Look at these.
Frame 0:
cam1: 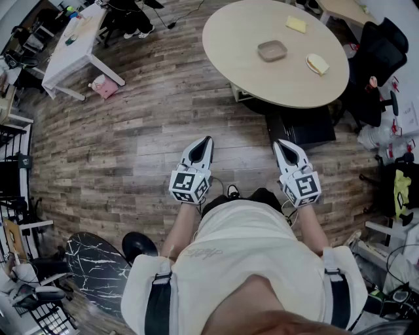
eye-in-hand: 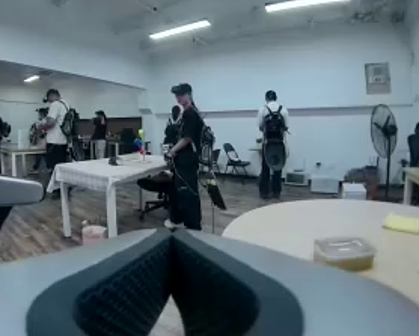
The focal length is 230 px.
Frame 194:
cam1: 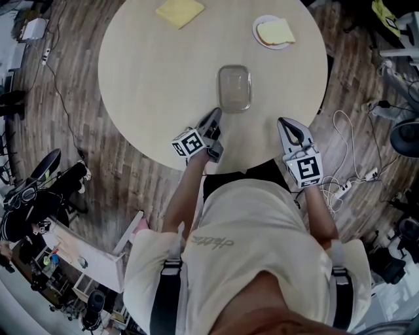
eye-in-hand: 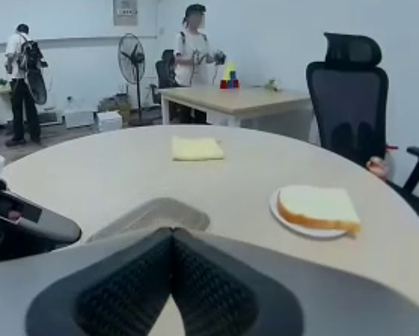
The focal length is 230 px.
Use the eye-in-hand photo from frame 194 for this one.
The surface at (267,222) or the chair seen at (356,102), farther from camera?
The chair seen at (356,102)
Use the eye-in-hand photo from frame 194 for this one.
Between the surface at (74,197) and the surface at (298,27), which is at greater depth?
The surface at (298,27)
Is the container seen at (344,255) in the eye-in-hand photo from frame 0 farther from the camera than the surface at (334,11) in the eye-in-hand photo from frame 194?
No
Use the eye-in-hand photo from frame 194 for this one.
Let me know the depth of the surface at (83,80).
About 3.29 metres
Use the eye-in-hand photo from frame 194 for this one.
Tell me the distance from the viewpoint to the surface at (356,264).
About 0.31 metres
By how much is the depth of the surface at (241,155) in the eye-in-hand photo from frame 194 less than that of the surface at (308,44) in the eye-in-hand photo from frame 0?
3.15 metres
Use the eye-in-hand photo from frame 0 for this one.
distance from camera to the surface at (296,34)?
About 3.84 metres
